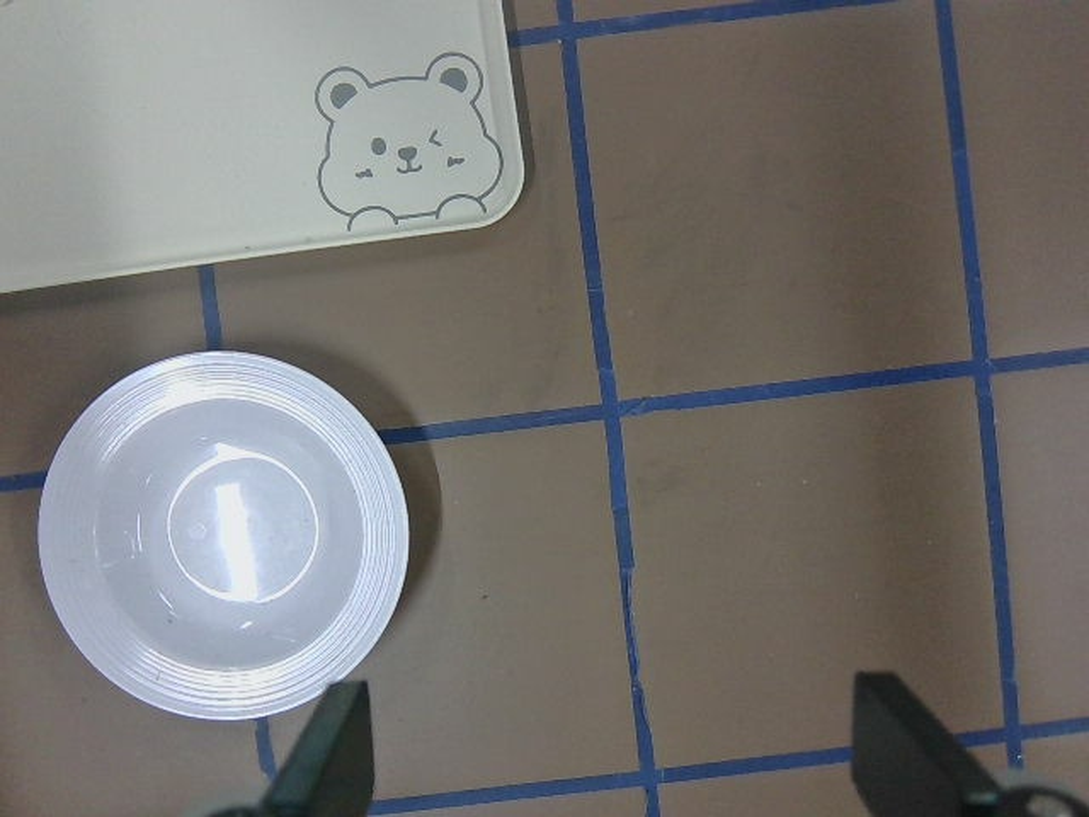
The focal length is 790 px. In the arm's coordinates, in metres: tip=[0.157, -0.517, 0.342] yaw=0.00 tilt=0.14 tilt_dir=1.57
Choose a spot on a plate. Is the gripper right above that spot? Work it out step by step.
Plate: at (223, 535)
Spot straight below the gripper: (570, 515)
Error right in the picture: about -0.219 m
Error up in the picture: about -0.007 m
Picture right, in the arm's axes = (cos(yaw), sin(yaw)) = (cos(0.00), sin(0.00)) = (1.000, 0.000)
Picture up, in the arm's axes = (-sin(yaw), cos(yaw)) = (0.000, 1.000)
Move = error right * picture right + error up * picture up = -0.219 * (1.000, 0.000) + (-0.007) * (0.000, 1.000) = (-0.219, -0.007) m
New position = tip + move = (0.157, -0.517) + (-0.219, -0.007) = (-0.062, -0.524) m
Distance to move = sqrt((-0.219)^2 + (-0.007)^2) = 0.219 m
Lined up (within 0.02 m)? 0.219 >= 0.02, so no
